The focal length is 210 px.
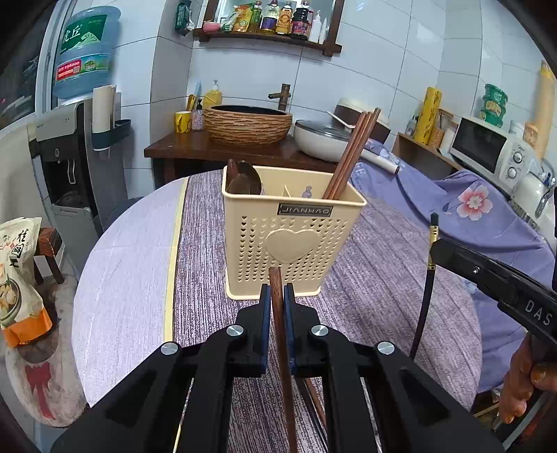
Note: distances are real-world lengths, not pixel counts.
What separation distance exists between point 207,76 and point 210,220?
1.00 m

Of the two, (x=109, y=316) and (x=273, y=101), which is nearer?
(x=109, y=316)

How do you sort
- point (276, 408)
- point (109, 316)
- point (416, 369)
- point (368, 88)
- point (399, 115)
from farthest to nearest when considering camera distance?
point (399, 115)
point (368, 88)
point (109, 316)
point (276, 408)
point (416, 369)

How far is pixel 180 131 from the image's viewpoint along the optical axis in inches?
35.68

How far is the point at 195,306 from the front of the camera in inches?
9.78

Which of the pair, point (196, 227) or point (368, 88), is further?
point (368, 88)

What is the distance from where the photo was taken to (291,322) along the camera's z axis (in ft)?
0.29

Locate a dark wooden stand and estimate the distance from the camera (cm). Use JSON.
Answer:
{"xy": [208, 149], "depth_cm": 72.7}

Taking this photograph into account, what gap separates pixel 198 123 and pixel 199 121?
0.048 ft

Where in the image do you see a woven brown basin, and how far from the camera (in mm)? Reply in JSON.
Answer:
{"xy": [248, 124], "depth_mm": 698}

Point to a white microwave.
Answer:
(494,151)

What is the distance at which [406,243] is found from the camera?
1.461 ft

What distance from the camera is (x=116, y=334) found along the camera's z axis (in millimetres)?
185

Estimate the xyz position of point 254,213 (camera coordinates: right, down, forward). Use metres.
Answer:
(-0.021, -0.018, 0.187)

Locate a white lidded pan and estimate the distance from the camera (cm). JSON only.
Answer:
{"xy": [321, 138], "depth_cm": 72.0}

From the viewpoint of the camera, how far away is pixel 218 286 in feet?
0.92

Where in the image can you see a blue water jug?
[85,52]

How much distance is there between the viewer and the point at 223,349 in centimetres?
6.9

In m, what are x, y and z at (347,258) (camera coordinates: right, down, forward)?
(0.125, 0.043, 0.371)

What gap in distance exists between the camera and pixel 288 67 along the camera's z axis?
878 millimetres

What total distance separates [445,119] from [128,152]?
162.8cm

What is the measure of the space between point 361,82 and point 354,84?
0.160ft
